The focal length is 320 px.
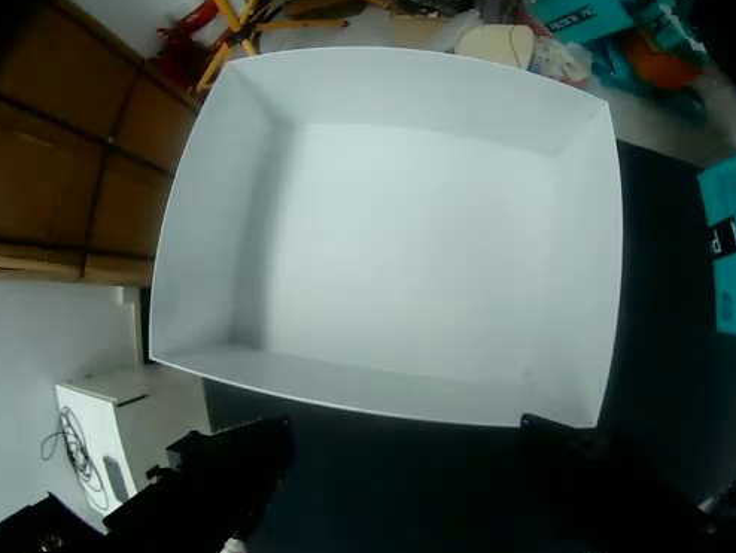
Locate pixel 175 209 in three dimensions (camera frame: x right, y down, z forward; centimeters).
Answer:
(-17.3, -6.4, 24.0)

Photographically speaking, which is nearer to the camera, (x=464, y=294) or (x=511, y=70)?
(x=511, y=70)

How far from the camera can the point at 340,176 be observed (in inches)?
14.13

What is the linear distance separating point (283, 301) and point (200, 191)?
0.512 ft

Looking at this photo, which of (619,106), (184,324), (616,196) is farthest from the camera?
(619,106)

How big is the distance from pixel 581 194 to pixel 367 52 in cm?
24.4

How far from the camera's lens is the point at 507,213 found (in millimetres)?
333

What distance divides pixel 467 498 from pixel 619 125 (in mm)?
1576

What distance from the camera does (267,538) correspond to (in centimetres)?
33.0

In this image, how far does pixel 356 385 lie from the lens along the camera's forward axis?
10.31 inches

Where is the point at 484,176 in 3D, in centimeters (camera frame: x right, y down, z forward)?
(13.3, -12.0, 33.9)

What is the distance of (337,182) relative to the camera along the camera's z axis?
359 millimetres

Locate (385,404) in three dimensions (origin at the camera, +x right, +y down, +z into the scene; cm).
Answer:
(1.2, 9.5, 22.0)

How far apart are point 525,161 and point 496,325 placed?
20.5cm

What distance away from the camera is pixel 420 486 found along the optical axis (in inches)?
12.40

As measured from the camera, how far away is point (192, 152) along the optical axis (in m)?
0.245

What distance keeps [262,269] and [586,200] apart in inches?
14.02

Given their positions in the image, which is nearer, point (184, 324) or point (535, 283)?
point (184, 324)

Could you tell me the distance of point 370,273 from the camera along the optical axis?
13.55 inches

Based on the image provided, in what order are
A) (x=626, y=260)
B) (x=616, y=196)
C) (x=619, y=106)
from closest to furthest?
(x=616, y=196)
(x=626, y=260)
(x=619, y=106)

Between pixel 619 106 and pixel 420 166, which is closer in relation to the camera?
pixel 420 166

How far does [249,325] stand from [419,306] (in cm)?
20.0

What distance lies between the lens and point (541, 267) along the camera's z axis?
0.322 meters
